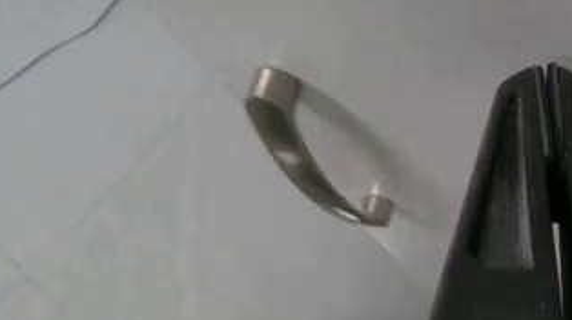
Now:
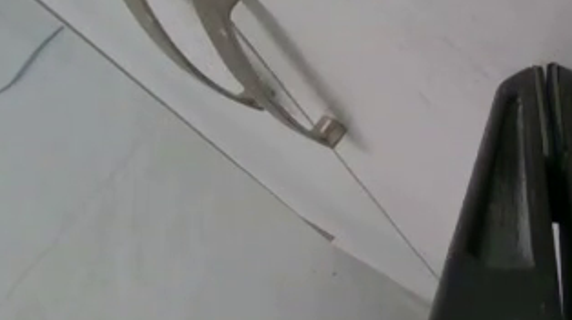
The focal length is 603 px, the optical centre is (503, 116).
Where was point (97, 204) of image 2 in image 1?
[165, 144]
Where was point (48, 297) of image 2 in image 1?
[116, 226]
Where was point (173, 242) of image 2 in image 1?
[235, 185]
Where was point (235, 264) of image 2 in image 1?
[292, 210]
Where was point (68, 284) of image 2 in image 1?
[135, 216]
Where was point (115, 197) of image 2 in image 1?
[183, 139]
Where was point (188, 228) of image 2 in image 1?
[249, 173]
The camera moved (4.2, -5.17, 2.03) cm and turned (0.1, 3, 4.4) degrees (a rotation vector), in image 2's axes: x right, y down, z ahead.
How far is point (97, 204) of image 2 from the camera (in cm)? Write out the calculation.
In image 1: (165, 144)
Lens distortion: small
With the camera's turn undone = (165, 144) rotated by (-0.1, -3, -4.4) degrees = (126, 174)
Disparity in y = 174 - 204 = -30 px
Pixels from centre = 174 - 116 = 58 px
Depth = (focal length * move down - pixels from centre * move ahead) / disparity = (603 * (-5.17) - 58 * 2.03) / (-30) = (-3117.51 - 117.74) / (-30) = -3235.25 / (-30) = 107.8 cm
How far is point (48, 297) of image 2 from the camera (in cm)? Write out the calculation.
In image 1: (116, 226)
Lens distortion: small
With the camera's turn undone = (116, 226) rotated by (-0.1, -3, -4.4) degrees = (80, 263)
Disparity in y = 263 - 297 = -34 px
Pixels from centre = 263 - 116 = 147 px
Depth = (focal length * move down - pixels from centre * move ahead) / disparity = (603 * (-5.17) - 147 * 2.03) / (-34) = (-3117.51 - 298.41) / (-34) = -3415.92 / (-34) = 100.5 cm
